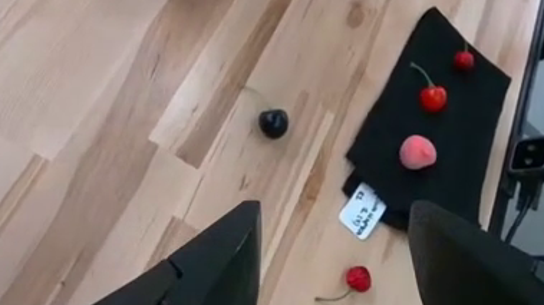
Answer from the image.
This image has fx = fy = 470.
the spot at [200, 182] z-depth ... 36.8cm.
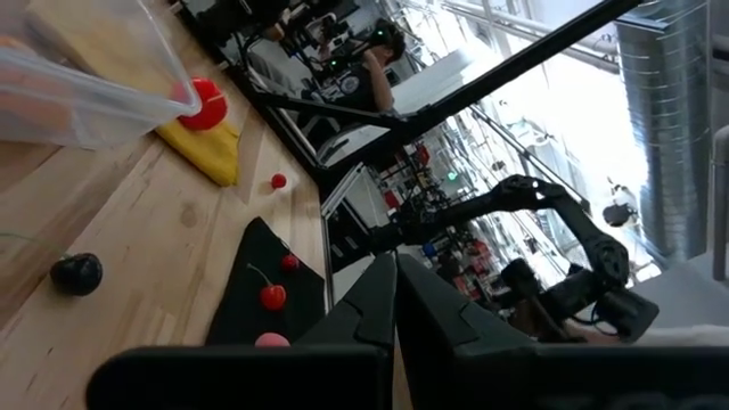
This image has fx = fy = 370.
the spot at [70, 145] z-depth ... 26.6cm.
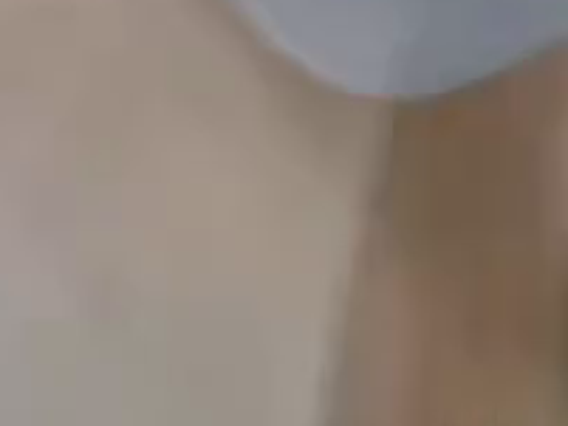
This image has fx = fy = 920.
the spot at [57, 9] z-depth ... 12.8cm.
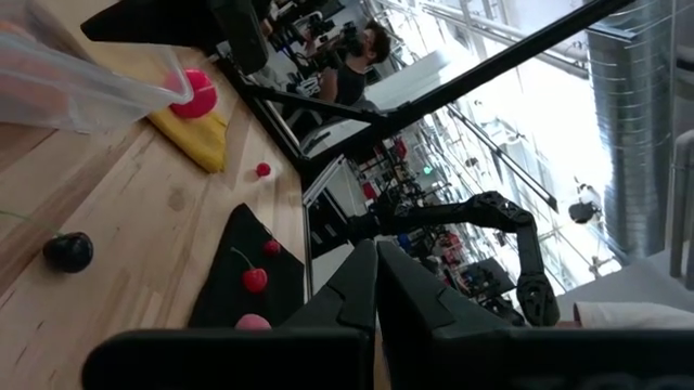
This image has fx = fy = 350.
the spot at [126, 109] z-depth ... 26.7cm.
